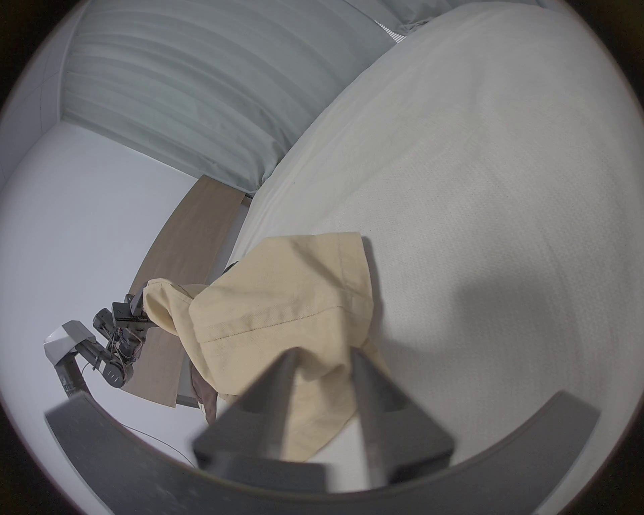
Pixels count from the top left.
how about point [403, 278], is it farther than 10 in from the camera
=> No.
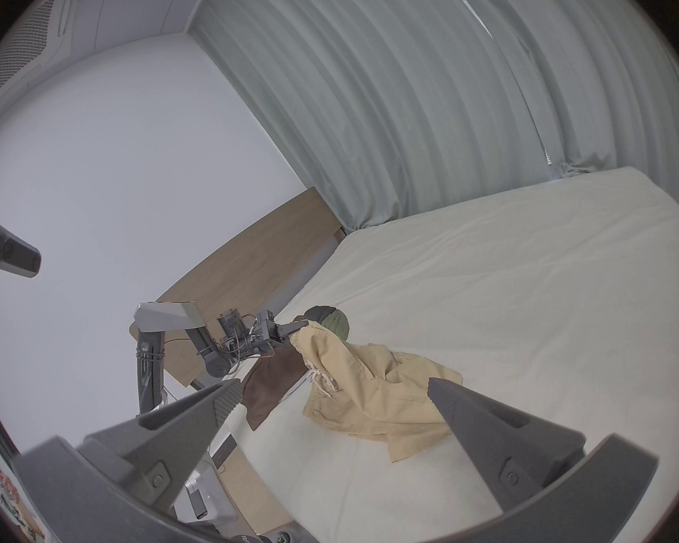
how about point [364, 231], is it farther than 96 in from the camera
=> No.
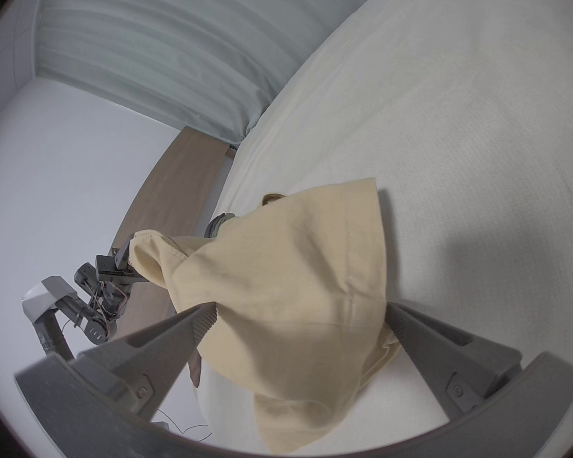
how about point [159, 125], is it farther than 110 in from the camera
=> No.
